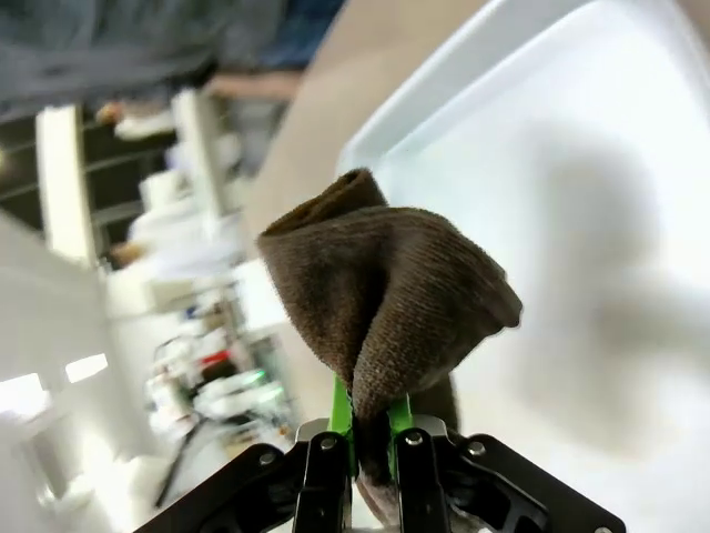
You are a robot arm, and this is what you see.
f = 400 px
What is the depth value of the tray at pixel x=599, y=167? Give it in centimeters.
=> 15.5
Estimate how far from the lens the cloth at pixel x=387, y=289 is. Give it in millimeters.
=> 117
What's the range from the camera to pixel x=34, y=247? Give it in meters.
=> 3.099
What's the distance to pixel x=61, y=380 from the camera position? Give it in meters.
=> 2.923
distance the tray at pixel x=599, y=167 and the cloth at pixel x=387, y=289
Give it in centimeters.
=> 12.1
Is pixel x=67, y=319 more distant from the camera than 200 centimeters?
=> Yep
